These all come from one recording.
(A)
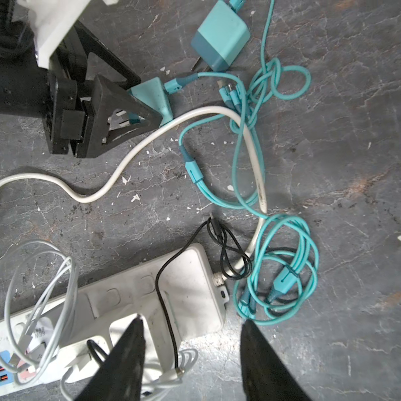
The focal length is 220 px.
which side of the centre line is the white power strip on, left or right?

left

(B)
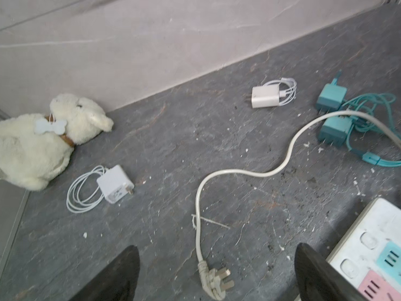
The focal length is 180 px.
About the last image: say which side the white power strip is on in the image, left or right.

right

